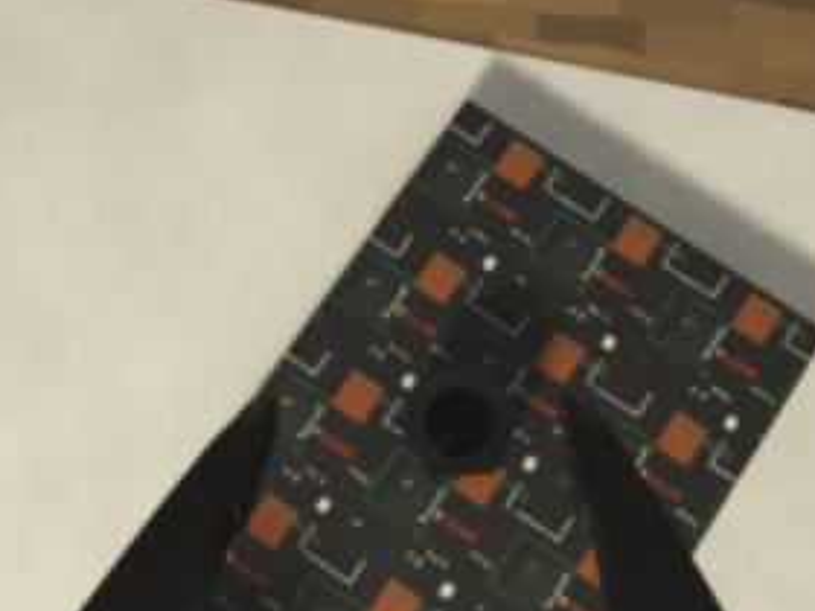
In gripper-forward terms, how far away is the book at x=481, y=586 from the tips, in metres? 0.073 metres
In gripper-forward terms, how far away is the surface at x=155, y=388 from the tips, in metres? 0.130 metres
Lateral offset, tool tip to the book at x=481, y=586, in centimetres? Right 1.5 centimetres
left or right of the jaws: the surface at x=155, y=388 Left
